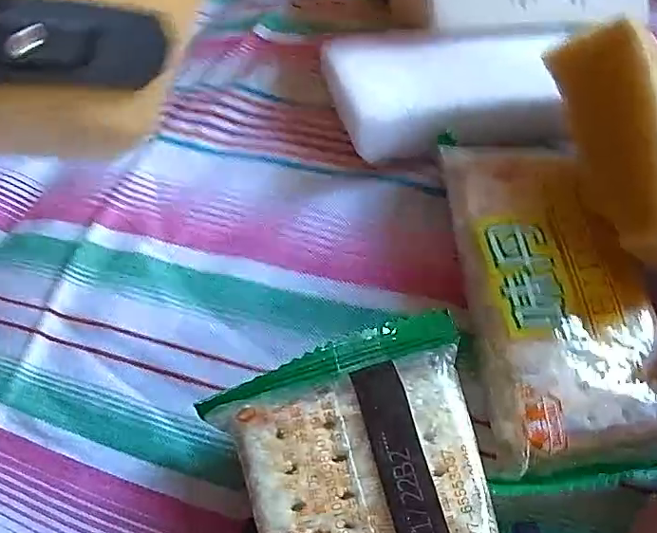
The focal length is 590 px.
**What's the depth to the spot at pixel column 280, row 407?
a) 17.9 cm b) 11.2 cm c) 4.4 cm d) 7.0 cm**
b) 11.2 cm

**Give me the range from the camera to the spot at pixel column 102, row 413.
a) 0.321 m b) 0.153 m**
b) 0.153 m

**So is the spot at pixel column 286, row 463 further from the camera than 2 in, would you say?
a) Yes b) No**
a) Yes

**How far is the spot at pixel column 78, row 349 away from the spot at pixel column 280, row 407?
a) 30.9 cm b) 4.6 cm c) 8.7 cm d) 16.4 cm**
c) 8.7 cm

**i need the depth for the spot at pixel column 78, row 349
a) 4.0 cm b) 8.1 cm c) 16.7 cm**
c) 16.7 cm

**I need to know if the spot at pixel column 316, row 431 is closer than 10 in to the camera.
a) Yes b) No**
a) Yes

